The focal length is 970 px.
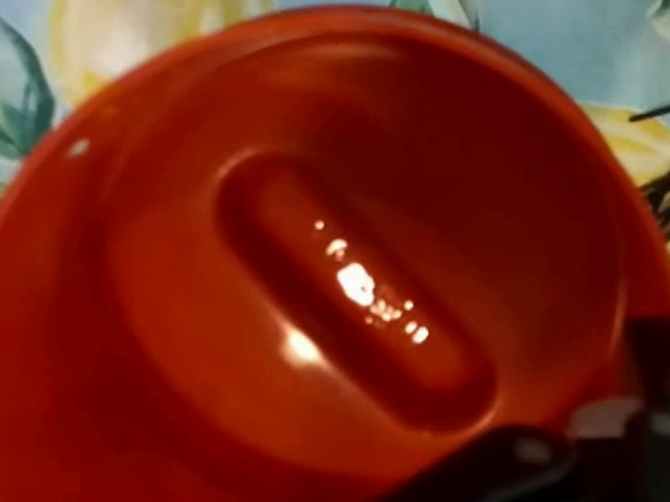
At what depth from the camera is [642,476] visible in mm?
108

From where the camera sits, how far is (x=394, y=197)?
20.3 centimetres

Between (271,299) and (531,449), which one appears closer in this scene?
(531,449)

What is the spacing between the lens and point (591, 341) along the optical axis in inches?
8.06

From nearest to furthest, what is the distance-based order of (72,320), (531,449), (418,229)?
(531,449), (72,320), (418,229)

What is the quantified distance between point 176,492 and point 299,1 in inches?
6.82

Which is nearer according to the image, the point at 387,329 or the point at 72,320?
the point at 72,320

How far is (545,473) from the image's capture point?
11.3cm

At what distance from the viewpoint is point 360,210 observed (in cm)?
20.5

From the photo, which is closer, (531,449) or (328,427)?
(531,449)

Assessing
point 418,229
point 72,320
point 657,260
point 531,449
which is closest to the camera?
point 531,449

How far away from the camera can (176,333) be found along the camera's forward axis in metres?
0.202

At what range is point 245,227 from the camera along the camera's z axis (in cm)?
20.3

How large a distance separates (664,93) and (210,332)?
0.664 feet

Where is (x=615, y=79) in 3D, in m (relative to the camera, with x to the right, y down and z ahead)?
(0.097, -0.060, 0.327)

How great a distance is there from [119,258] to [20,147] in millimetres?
145

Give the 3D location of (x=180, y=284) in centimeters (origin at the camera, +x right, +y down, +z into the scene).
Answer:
(-3.0, 0.7, 20.1)

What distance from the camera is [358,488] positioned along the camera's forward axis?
216mm

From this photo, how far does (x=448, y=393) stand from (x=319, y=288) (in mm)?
38

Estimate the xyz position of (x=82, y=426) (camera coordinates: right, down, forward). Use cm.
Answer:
(-4.4, 3.1, 18.1)

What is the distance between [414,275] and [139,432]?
0.208 ft

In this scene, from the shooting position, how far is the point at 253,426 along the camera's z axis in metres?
0.208

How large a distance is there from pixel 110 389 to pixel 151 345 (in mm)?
14
